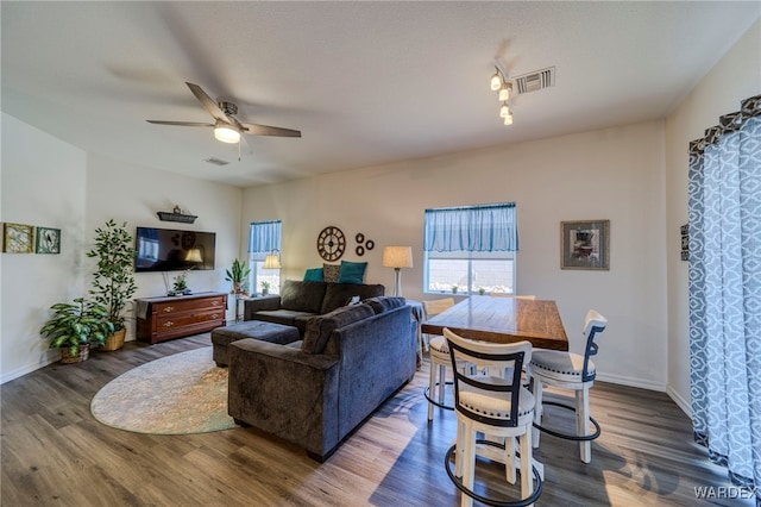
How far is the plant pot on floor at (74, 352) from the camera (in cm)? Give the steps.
Edge pixels: (60, 355), (89, 351)
True size ≈ 38.0 cm
Size in pixels = √((89 - 60)² + (355 - 351)²) = 29 px
Focal length ≈ 280 px
Depth = focal length · true size / size in pixels = 280 · 38.0 / 29 = 366.9 cm
